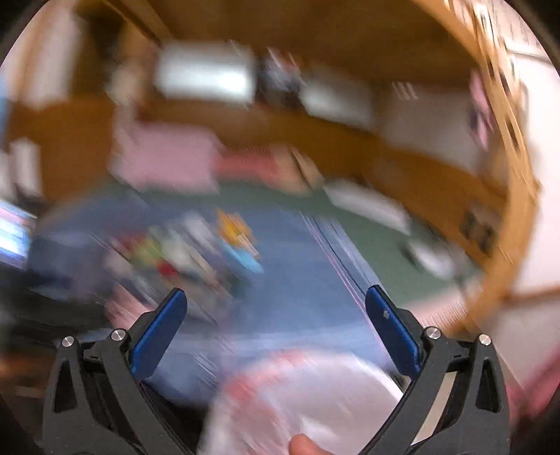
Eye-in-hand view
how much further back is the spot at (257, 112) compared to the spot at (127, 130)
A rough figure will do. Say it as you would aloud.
Forty-two centimetres.
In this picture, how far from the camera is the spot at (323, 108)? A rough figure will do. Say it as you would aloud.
One hundred fifty-five centimetres.
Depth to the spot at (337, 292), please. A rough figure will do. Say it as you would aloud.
Fifty centimetres.
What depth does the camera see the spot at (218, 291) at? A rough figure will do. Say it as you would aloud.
Forty-three centimetres.
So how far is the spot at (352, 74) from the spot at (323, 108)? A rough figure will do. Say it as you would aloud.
Forty-four centimetres.
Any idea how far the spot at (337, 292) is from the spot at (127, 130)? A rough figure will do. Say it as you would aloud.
One hundred forty-two centimetres.
